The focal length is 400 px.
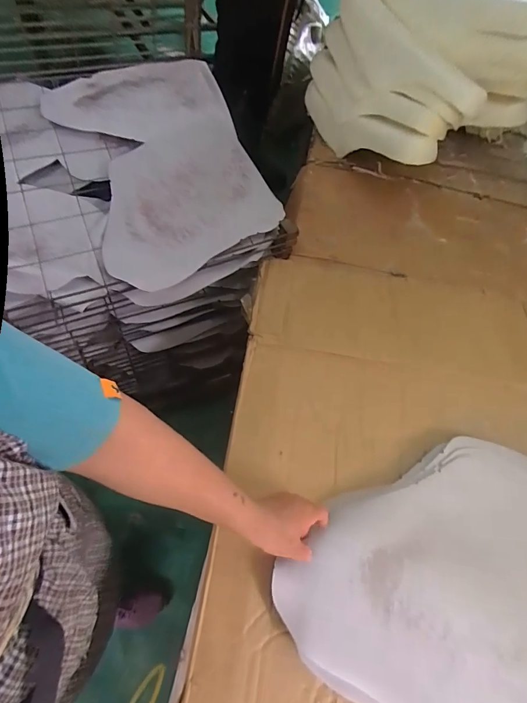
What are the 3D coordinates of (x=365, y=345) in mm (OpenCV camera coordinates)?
(192, -10, 751)

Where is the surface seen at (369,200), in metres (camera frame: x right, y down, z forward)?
(0.281, -0.401, 1.062)

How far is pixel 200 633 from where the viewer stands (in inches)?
20.13

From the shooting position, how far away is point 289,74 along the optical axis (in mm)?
2125

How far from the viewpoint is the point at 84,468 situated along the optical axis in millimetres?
382

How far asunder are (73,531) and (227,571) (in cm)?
20.8

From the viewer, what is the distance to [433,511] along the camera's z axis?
573 millimetres

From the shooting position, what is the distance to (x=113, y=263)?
2.571 feet

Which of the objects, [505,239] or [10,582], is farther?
[505,239]

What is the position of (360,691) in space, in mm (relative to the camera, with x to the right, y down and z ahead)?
(117, 409, 481)

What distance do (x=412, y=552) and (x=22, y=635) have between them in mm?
457

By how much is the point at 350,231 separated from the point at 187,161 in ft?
1.376

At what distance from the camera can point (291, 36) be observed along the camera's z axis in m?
2.105

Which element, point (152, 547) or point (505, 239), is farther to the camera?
point (152, 547)

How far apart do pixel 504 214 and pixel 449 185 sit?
0.166m

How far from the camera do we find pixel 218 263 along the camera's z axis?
829mm

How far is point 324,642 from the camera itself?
497 mm

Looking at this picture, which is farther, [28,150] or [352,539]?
[28,150]

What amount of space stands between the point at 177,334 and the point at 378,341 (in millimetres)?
477

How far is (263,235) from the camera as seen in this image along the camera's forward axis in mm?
839

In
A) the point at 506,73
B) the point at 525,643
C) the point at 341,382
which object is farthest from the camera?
the point at 506,73

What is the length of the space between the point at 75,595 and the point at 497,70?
4.393ft

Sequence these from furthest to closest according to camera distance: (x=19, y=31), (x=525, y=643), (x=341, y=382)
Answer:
(x=19, y=31)
(x=341, y=382)
(x=525, y=643)
